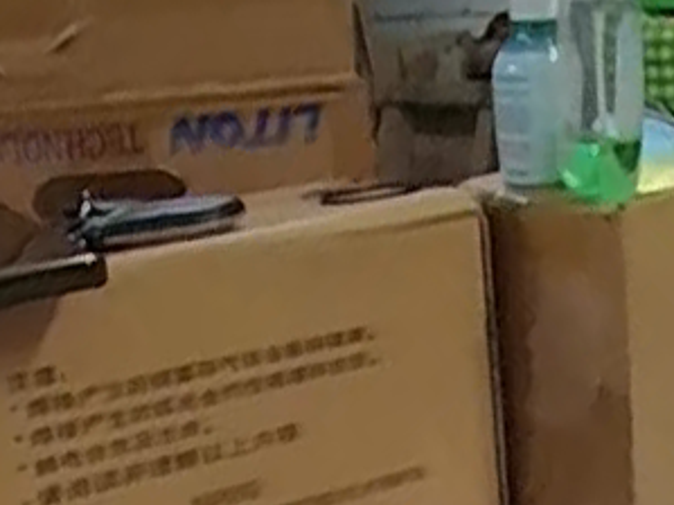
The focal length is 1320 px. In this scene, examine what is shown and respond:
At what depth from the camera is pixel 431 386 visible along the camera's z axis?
23.36 inches

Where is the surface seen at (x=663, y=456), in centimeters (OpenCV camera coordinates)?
(14.4, 9.0, 58.7)

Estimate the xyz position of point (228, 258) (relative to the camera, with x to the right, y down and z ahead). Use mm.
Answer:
(-44, 2, 537)

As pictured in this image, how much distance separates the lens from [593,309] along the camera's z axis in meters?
0.575

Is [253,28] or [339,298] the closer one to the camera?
[339,298]

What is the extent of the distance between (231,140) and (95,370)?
0.941 feet

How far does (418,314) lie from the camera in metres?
0.582

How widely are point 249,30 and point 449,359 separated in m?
0.371

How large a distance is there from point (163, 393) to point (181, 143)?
27.5 centimetres

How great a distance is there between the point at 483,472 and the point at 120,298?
200 millimetres

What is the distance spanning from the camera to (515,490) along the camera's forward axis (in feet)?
2.045

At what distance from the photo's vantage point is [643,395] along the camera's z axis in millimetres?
573

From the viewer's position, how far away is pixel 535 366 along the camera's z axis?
606 mm

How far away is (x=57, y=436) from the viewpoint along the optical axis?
0.510 meters

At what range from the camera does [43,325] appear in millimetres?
494

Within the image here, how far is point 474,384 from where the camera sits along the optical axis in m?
0.606

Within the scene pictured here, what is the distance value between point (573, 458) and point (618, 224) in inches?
4.53

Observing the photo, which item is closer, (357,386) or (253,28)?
(357,386)

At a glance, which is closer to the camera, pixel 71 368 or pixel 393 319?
pixel 71 368

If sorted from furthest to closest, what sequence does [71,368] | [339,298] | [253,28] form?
1. [253,28]
2. [339,298]
3. [71,368]

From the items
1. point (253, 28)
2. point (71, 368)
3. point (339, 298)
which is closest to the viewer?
point (71, 368)

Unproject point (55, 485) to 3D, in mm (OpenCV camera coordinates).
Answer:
(-109, 91, 511)

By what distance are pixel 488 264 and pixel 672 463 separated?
0.394ft
